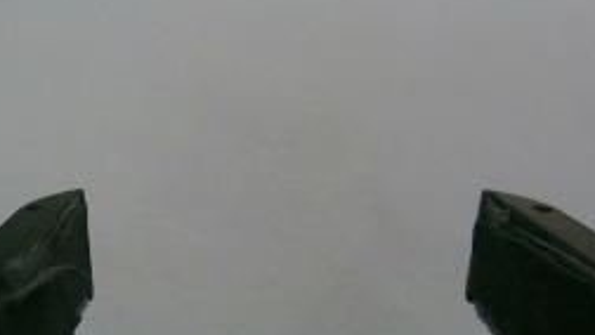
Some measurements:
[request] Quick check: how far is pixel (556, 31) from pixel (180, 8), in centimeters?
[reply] Around 17.4 centimetres.
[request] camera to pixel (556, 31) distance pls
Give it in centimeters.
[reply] Around 25.2 centimetres.
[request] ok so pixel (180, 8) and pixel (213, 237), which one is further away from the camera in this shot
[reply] Pixel (180, 8).
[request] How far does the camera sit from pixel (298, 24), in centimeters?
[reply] Around 24.5 centimetres.
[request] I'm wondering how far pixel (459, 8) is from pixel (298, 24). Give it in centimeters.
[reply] Around 7.7 centimetres.
